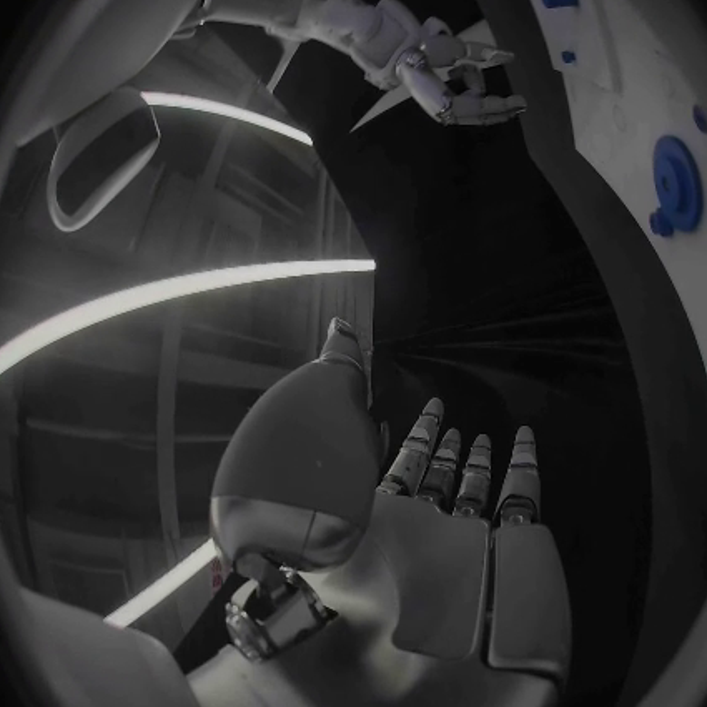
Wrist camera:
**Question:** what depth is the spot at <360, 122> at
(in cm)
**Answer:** 95.9 centimetres

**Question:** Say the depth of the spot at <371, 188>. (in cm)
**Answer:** 125.2 centimetres

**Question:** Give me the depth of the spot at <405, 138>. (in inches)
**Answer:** 37.7 inches

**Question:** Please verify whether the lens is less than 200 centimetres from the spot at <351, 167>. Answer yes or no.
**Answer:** yes

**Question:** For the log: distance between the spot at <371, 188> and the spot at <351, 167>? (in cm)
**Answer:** 16.2 centimetres

